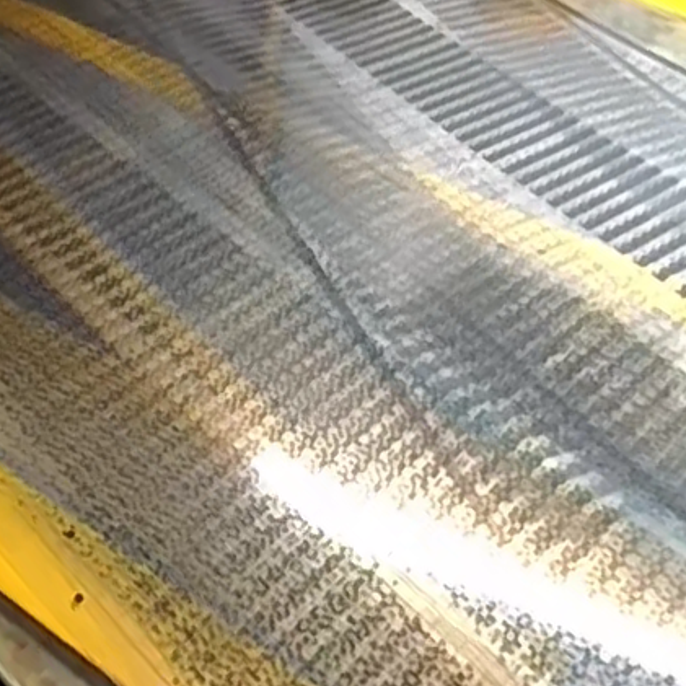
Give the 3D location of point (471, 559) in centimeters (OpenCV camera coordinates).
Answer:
(4.1, 7.0, 32.3)

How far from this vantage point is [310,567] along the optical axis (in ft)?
1.033

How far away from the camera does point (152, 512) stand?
32.0 cm

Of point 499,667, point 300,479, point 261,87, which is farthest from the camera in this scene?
point 261,87

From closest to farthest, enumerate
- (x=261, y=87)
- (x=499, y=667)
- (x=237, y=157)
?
(x=499, y=667) → (x=237, y=157) → (x=261, y=87)

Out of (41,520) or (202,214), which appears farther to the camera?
(202,214)

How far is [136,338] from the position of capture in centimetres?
36.8

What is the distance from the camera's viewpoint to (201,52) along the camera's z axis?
1.675ft

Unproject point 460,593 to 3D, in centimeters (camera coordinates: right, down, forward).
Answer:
(3.6, 7.9, 31.5)

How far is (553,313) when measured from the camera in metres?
0.405

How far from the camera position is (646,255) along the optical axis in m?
0.436

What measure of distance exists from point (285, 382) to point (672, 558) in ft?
0.467

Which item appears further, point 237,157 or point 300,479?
point 237,157

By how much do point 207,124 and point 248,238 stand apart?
8.9 centimetres

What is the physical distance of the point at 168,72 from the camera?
0.496 m

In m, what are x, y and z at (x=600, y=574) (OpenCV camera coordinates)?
(0.081, 0.073, 0.325)

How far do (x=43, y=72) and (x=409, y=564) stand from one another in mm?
334

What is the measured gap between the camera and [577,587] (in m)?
0.321

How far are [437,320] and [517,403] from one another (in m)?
0.049

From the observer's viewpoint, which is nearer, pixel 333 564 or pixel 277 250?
pixel 333 564

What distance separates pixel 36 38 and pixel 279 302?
9.93 inches

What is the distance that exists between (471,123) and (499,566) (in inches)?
10.11

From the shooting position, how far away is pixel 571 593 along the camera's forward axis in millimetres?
319
